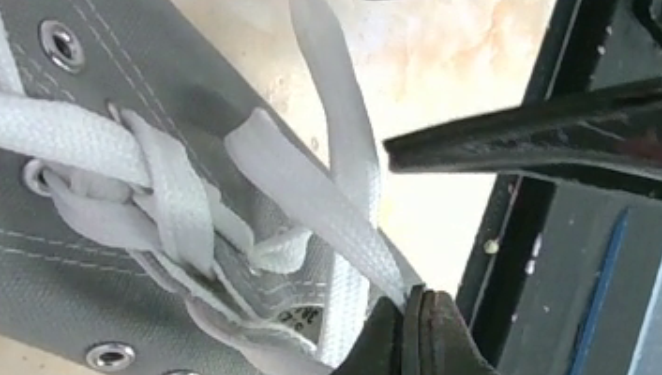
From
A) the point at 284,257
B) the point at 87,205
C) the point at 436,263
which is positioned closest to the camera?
the point at 87,205

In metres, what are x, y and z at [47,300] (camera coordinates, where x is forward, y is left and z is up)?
(0.148, 0.050, -0.020)

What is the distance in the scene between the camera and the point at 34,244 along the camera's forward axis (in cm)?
14.5

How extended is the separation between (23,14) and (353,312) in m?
0.08

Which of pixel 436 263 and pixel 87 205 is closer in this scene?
pixel 87 205

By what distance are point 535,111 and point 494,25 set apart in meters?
0.16

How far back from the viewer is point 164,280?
15.0 cm

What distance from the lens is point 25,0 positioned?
0.445ft

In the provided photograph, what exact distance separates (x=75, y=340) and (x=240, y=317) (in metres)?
0.03

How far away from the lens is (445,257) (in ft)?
0.98

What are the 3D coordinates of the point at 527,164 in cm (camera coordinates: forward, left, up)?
(15.0, -3.7, 0.4)

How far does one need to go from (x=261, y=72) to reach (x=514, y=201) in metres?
0.14

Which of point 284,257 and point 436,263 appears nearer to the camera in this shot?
point 284,257

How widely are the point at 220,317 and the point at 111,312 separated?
0.068 ft

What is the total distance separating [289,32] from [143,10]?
0.08m

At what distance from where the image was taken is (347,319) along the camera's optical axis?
15.9 centimetres

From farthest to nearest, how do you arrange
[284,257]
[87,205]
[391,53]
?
[391,53] > [284,257] > [87,205]

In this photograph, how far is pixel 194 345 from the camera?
169 mm

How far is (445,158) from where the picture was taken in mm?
157

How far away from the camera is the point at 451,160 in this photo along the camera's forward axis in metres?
0.16

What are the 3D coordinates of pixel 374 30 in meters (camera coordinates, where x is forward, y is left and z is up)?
(0.256, -0.014, 0.049)

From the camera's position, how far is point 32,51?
5.20 inches
